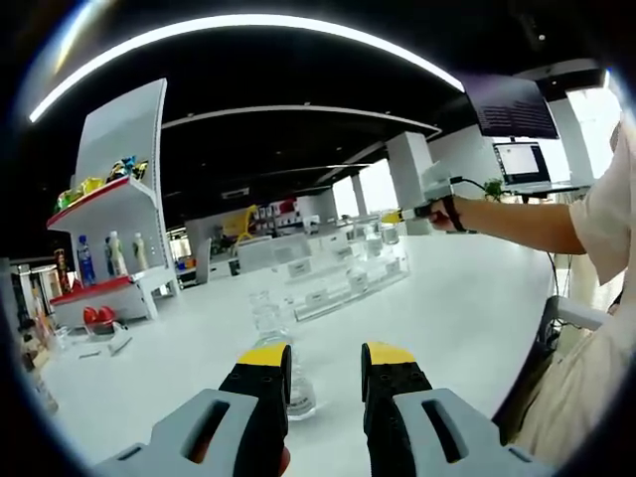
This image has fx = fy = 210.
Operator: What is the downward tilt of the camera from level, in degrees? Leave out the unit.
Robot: 4
